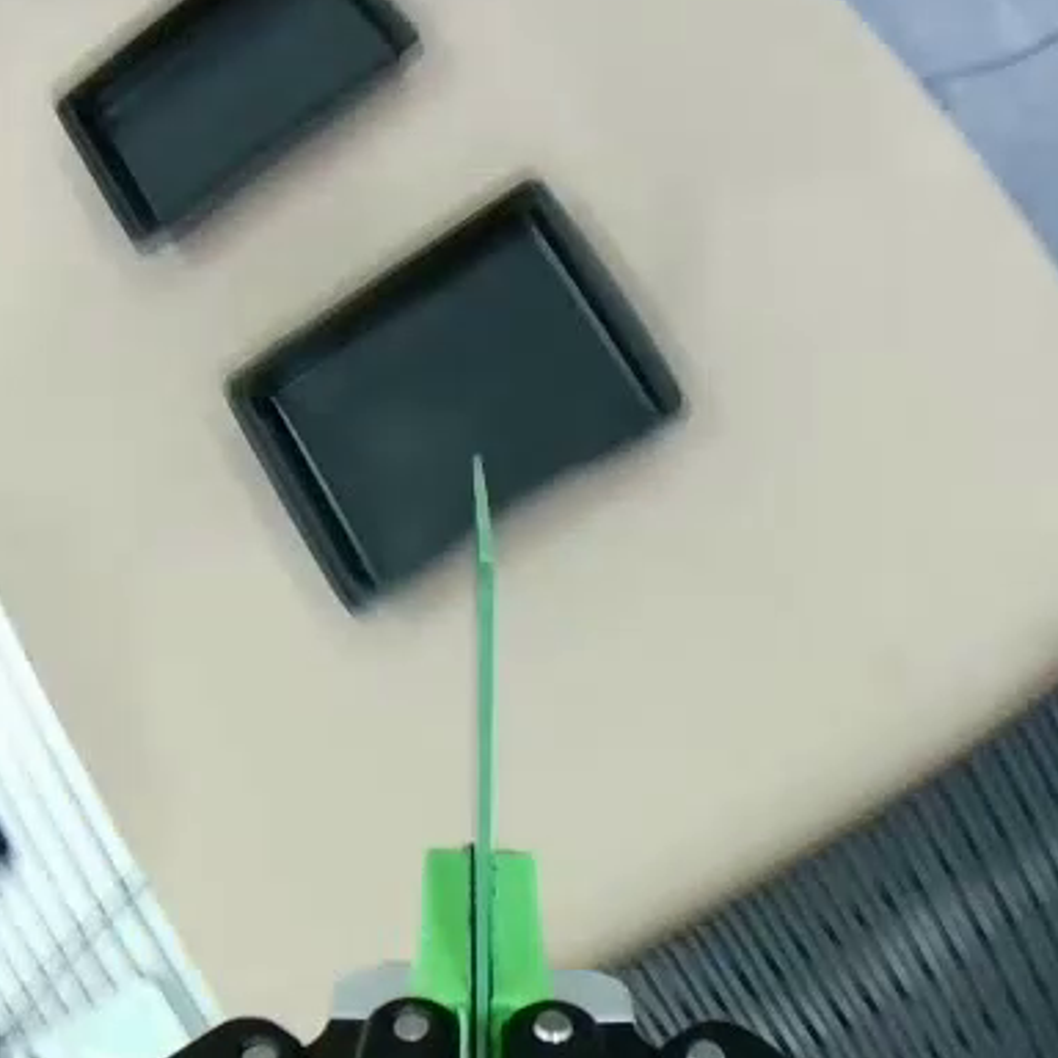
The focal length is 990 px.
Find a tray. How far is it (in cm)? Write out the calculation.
Position in the image: (500, 348)
Endpoints: (279, 493), (616, 289)
Span in the image = √((616 - 279)² + (493 - 289)²) = 394 px
True span ≈ 19.0 cm
Distance from the camera = focal length · true span / span in the image = 990 · 19.0 / 394 = 47.7 cm
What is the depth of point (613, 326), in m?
0.444
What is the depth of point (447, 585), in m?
0.491
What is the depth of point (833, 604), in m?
0.450
